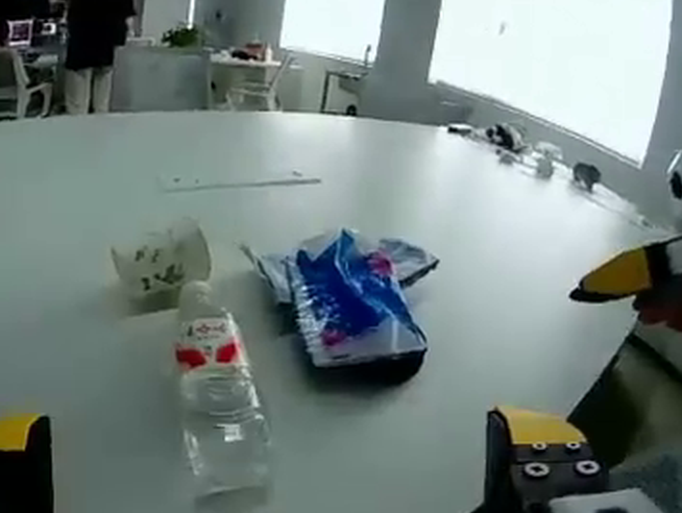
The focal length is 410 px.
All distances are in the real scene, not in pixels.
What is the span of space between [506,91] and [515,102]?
10.7cm

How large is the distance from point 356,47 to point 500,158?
8.652 ft

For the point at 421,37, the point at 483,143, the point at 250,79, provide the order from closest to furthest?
the point at 483,143
the point at 421,37
the point at 250,79

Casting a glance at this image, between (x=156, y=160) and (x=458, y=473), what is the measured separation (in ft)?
2.278

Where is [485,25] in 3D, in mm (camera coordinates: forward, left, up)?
(2426, -1096, 1593)

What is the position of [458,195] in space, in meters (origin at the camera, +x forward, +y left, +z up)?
(0.875, -0.265, 0.133)

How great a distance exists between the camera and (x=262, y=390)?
30.3 cm

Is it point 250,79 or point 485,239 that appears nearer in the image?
point 485,239

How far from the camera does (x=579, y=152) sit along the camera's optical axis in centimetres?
213.2

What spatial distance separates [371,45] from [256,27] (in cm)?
213.3

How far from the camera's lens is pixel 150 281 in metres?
0.343

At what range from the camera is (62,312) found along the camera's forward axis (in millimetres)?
308

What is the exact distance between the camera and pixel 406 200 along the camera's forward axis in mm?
758

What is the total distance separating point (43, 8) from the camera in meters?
2.180

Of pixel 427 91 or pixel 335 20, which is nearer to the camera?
pixel 427 91

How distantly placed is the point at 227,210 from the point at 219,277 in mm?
174

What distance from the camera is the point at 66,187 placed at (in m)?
0.521

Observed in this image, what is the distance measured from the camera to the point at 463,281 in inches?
20.91

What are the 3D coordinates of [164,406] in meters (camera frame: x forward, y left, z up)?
(0.263, 0.126, -0.112)

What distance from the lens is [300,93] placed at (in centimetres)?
379.6

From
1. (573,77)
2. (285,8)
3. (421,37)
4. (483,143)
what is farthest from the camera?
(285,8)

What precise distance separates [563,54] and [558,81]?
18.4 centimetres

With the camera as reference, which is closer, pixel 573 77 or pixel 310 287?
pixel 310 287
